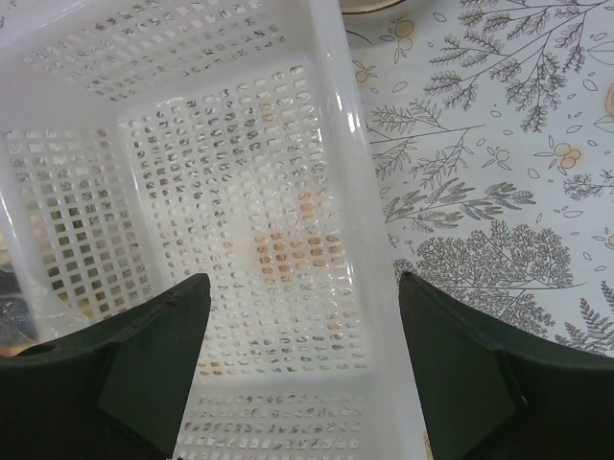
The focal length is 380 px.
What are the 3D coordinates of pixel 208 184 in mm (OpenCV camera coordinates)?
(-86, -43, 328)

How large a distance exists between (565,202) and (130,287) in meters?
0.35

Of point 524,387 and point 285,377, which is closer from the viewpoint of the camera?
point 524,387

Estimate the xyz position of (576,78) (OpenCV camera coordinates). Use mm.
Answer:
(174, -101, 241)

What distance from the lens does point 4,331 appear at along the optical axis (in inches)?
11.12

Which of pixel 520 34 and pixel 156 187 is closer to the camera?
pixel 520 34

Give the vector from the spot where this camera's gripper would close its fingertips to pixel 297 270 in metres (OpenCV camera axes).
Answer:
(-0.007, 0.012, 0.171)

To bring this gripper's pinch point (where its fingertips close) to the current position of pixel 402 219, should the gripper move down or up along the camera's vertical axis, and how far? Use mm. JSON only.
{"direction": "up", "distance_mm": 30}

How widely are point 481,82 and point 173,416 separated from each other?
268 millimetres

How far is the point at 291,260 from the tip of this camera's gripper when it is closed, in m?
0.17

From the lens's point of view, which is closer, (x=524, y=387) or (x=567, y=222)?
(x=524, y=387)

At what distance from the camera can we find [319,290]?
31.8cm

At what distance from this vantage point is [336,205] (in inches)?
11.77

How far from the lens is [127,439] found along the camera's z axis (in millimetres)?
82

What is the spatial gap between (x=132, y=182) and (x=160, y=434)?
0.29 meters

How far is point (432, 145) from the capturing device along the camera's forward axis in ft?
0.90

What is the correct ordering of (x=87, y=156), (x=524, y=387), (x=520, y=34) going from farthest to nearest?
1. (x=87, y=156)
2. (x=520, y=34)
3. (x=524, y=387)

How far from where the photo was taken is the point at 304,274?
32.1 cm

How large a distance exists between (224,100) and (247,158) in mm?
51

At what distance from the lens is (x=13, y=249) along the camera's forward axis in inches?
10.60

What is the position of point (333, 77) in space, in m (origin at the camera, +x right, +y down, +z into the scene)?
(0.013, -0.077, 0.184)

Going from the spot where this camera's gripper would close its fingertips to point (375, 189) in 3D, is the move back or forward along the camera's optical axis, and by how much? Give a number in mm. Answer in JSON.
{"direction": "forward", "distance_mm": 40}

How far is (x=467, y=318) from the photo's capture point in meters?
0.10

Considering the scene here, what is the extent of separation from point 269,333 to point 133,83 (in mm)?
239

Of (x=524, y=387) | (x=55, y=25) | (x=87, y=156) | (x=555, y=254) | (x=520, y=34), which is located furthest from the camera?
(x=87, y=156)

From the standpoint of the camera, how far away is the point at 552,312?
0.902ft

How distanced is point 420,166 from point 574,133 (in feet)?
0.33
